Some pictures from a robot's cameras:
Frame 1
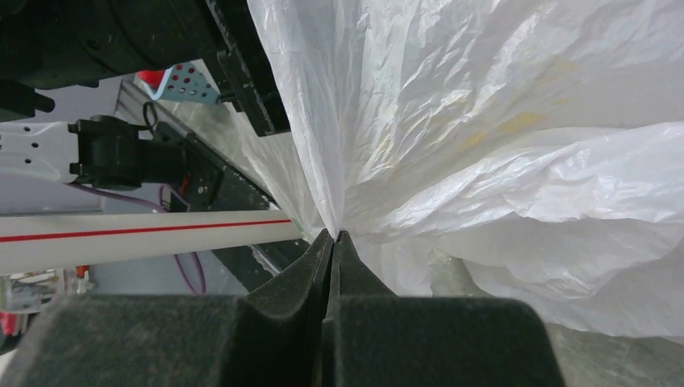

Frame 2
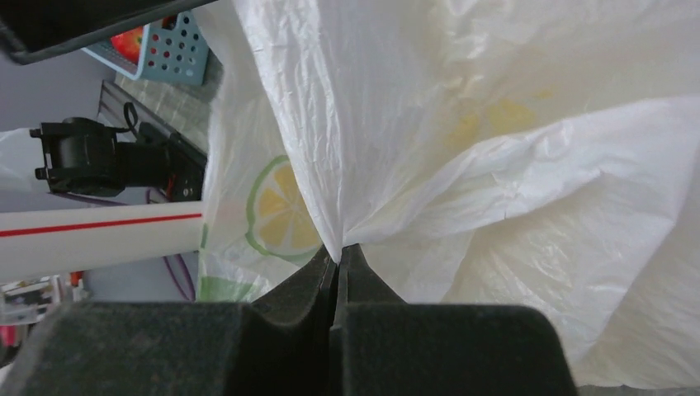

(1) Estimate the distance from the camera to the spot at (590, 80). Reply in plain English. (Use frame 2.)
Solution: Roughly 21.6 cm from the viewpoint.
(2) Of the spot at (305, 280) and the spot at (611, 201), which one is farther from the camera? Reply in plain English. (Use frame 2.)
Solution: The farther one is the spot at (611, 201).
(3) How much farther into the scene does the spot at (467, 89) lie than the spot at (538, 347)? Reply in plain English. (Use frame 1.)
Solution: 19.6 cm more distance.
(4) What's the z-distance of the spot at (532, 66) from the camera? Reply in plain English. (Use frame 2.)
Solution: Its depth is about 22.6 cm.
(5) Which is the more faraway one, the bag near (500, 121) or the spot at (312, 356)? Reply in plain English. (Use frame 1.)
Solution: The more distant is the bag near (500, 121).
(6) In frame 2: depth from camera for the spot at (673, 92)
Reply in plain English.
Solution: Roughly 19.7 cm.
